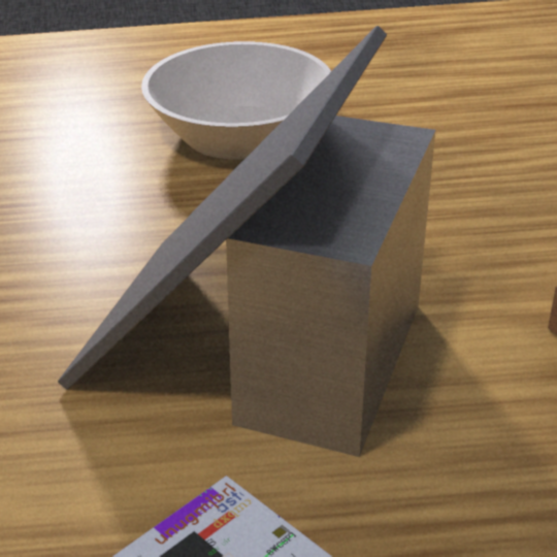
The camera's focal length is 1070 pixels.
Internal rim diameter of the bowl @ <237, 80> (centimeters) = 10
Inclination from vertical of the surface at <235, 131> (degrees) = 28
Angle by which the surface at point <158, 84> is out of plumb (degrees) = 31
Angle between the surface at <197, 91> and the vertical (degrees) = 37
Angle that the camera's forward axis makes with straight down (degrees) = 54
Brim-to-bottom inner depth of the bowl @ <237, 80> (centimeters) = 3
